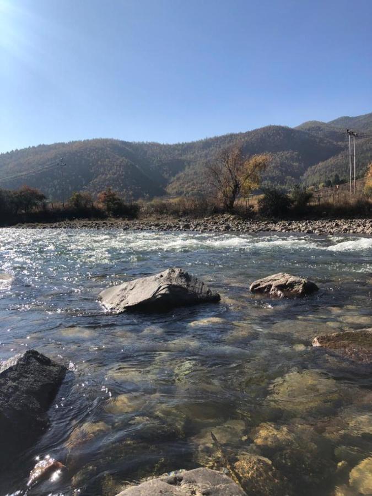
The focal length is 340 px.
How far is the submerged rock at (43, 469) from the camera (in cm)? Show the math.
Endpoints: (26, 485), (62, 463)
True span: about 32.7 cm
Span in pixels = sqrt((62 - 26)^2 + (485 - 463)^2) = 42 px
Depth = focal length * true span / span in pixels = 340 * 32.7 / 42 = 264.7 cm
